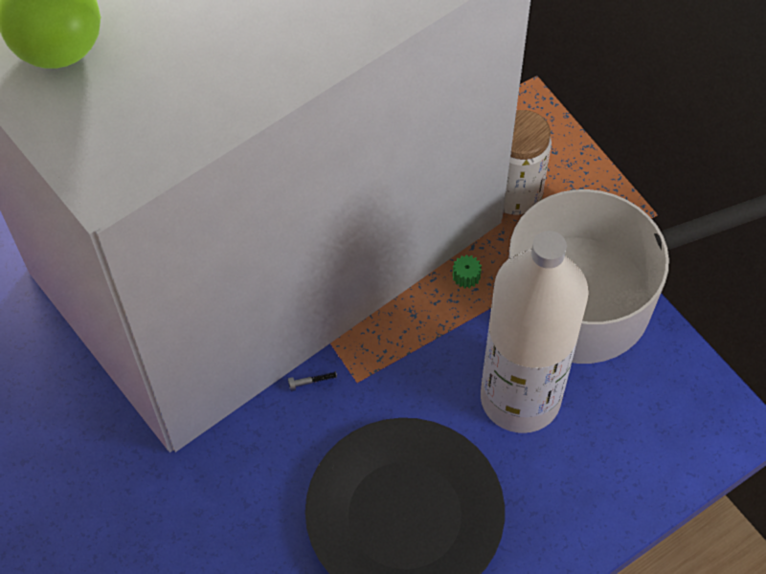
Distance of the plate seen at (x=405, y=502) from the lens in m?
Answer:
around 1.39 metres
Which one is more in the foreground, the pot seen at (x=618, y=258) or the spot at (x=0, y=177)?
Answer:
the spot at (x=0, y=177)
Tell me how far into the scene the gear seen at (x=466, y=272) sits, measured from the camera. [m]
Answer:
around 1.51 metres
Please report the distance between the lens and the jar seen at (x=528, y=162). [m]
Answer:
around 1.48 metres
Report the point-to-point distance between the gear seen at (x=466, y=272) and the jar seen at (x=528, y=162). [m]
Answer:
around 0.14 metres
Tell me which of the spot at (x=568, y=99) and the spot at (x=184, y=201) is more distant from the lens.
Answer:
the spot at (x=568, y=99)
